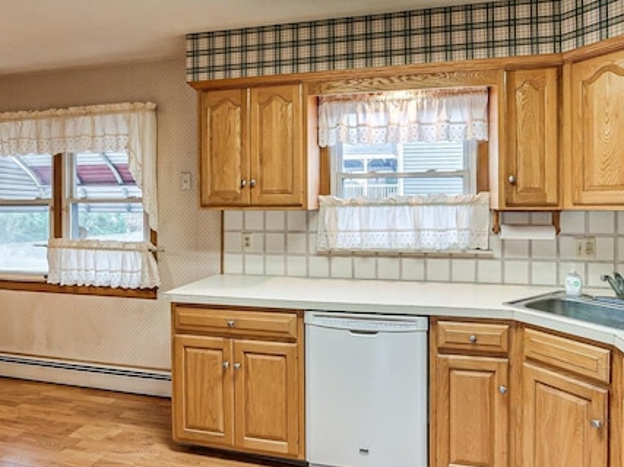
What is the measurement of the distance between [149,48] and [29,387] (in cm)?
266

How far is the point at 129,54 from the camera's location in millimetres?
3156

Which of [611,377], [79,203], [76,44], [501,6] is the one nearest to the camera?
[611,377]

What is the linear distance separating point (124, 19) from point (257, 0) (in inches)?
32.1

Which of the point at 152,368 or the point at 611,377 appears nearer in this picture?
the point at 611,377

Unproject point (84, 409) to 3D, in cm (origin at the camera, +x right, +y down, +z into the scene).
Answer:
(-152, 117, 325)

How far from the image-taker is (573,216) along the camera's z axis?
2478 mm

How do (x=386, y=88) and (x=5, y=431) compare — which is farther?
(x=5, y=431)

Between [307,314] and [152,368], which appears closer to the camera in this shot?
[307,314]

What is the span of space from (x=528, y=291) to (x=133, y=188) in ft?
8.93

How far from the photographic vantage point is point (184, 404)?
2597 mm

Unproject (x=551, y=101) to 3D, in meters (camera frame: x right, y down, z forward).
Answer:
(1.17, -0.65, 2.20)

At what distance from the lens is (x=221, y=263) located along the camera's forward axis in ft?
10.4

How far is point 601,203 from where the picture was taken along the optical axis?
6.84ft

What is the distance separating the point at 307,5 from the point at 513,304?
70.1 inches

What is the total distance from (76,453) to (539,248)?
9.16 ft

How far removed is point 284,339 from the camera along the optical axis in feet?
7.80

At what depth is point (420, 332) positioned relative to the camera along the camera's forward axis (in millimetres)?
2166

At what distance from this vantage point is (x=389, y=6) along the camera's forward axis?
90.9 inches

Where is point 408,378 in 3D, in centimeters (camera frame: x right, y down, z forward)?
(45, 67, 219)

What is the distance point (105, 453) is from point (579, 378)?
2.42m

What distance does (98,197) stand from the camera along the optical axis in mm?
3525

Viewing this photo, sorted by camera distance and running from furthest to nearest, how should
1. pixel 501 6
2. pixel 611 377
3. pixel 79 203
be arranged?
pixel 79 203
pixel 501 6
pixel 611 377
